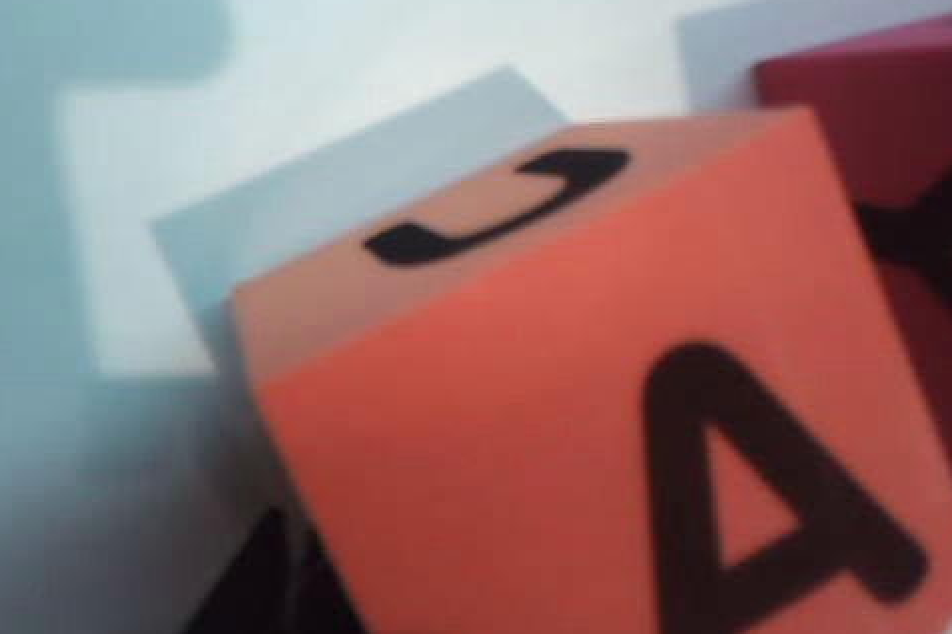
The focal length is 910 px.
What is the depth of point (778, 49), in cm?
12.5
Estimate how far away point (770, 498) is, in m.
0.072
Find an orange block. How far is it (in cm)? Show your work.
Location: (594, 410)
Opposite edges: (329, 549), (894, 332)
Span in pixels = √((894 - 329)² + (549 - 332)²) = 605 px
Real span ≈ 4.8 cm
Depth = focal length × real span / span in pixels = 910 × 4.8 / 605 = 7.2 cm
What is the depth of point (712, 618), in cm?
7.1
